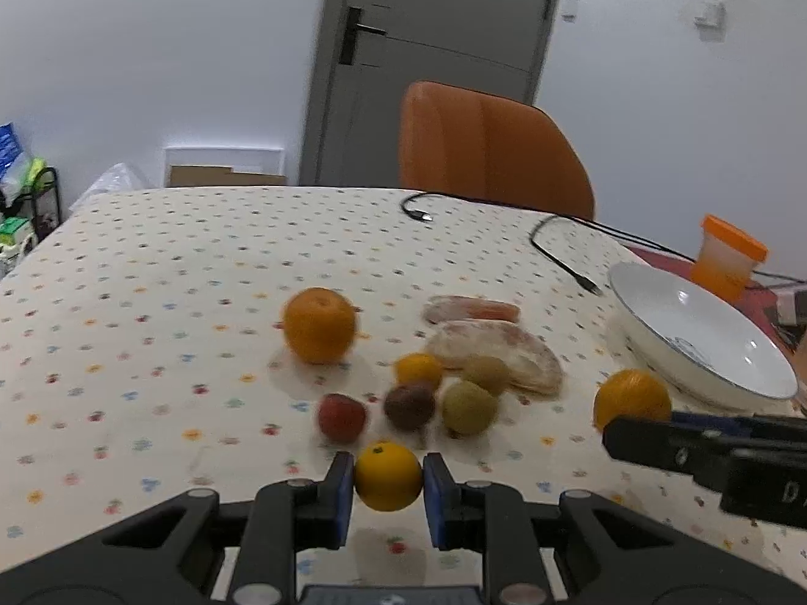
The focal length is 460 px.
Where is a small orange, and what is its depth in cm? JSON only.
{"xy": [387, 470], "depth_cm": 13.9}
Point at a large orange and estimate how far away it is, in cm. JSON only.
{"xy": [319, 321], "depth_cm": 23.2}
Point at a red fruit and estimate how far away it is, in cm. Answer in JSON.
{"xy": [343, 418], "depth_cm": 19.7}
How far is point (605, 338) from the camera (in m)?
0.342
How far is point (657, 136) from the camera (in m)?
1.024
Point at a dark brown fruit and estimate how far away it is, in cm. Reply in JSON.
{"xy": [411, 404], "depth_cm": 21.3}
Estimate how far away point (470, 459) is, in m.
0.213
